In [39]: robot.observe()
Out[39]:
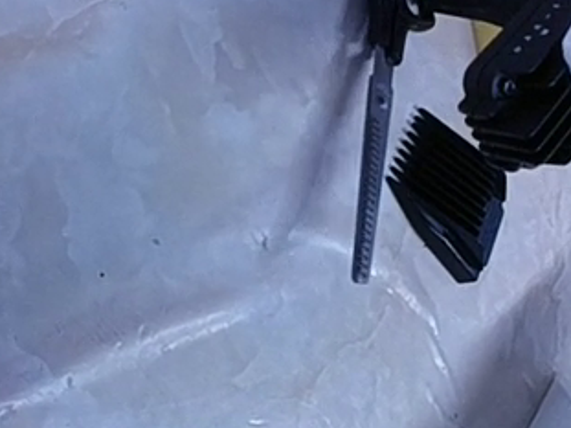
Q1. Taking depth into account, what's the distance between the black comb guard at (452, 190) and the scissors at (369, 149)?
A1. about 4.0 centimeters

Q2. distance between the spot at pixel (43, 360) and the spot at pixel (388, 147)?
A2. about 14.8 centimeters

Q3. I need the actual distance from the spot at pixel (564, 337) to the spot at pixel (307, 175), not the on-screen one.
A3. about 18.5 centimeters

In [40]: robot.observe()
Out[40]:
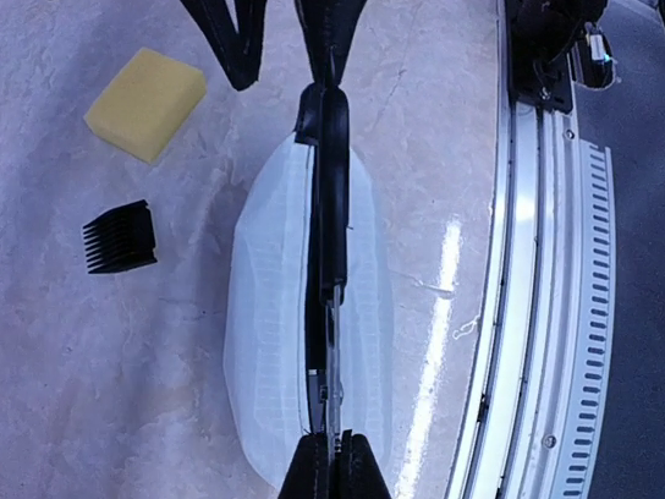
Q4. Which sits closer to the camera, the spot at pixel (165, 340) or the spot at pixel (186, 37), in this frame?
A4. the spot at pixel (165, 340)

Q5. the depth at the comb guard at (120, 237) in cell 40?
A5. about 30.0 centimeters

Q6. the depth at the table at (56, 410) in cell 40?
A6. about 26.8 centimeters

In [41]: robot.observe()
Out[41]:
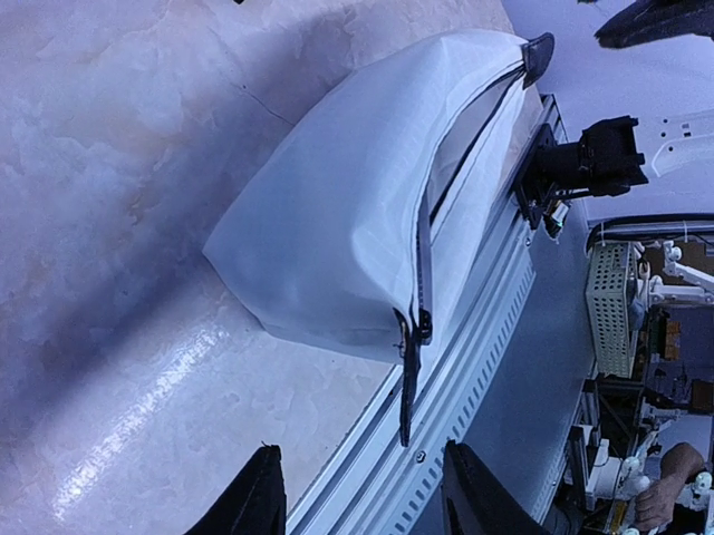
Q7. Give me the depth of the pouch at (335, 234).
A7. about 11.7 centimeters

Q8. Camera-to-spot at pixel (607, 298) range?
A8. about 62.8 centimeters

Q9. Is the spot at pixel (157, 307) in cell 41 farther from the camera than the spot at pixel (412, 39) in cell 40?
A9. no

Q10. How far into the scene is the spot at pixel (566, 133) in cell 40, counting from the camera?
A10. about 36.1 centimeters

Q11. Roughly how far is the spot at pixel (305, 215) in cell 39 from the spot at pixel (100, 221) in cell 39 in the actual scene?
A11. about 7.2 centimeters

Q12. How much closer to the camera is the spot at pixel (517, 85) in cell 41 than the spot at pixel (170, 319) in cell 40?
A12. 10.7 centimeters

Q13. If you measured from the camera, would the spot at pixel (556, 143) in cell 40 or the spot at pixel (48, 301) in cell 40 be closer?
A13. the spot at pixel (48, 301) in cell 40

